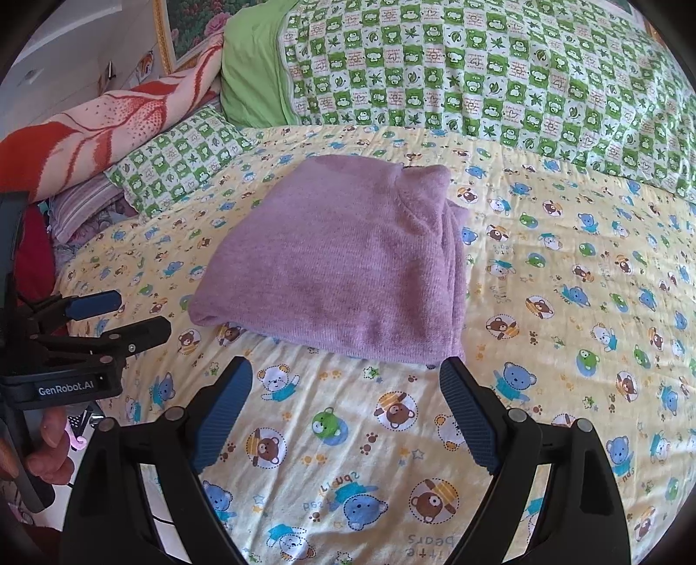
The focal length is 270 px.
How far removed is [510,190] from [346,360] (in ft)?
1.148

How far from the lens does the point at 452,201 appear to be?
344 millimetres

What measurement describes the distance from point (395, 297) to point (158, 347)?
252 millimetres

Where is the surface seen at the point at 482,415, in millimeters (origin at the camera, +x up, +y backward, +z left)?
(-41, -71, -45)

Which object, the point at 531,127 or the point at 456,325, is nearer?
the point at 456,325

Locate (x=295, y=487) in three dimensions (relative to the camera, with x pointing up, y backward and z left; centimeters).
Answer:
(-13.7, -14.3, 3.4)

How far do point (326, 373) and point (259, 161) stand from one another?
1.654ft

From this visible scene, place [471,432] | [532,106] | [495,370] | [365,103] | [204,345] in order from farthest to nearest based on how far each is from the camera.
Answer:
1. [365,103]
2. [532,106]
3. [204,345]
4. [495,370]
5. [471,432]

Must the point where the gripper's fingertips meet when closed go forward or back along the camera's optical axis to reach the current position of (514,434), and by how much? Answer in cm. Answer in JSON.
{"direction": "back", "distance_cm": 7.0}

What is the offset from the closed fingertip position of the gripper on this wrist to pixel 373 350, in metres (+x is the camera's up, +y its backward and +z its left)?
(-0.006, -0.047, -0.018)

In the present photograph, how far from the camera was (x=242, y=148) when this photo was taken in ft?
1.938

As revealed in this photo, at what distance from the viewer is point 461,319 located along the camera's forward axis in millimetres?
197

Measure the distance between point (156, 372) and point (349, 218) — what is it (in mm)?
250

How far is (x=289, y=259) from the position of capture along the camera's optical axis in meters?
0.212

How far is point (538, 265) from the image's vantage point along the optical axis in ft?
0.816

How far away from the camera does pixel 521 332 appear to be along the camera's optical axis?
0.197 meters

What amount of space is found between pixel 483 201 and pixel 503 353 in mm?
244

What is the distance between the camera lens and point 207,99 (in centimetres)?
57.8

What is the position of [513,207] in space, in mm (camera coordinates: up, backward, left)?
(116, -317, -243)

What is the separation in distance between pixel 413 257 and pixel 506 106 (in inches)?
17.29

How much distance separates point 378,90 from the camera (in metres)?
0.454

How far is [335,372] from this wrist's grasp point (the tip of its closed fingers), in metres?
0.082

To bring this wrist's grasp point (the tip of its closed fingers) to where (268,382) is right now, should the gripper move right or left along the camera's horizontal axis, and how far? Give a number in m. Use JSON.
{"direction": "left", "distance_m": 0.064}

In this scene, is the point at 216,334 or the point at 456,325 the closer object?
the point at 456,325

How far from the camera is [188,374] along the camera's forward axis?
0.211 m

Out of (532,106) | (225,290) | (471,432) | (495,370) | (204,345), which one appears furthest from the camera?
(532,106)

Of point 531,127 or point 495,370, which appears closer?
point 495,370
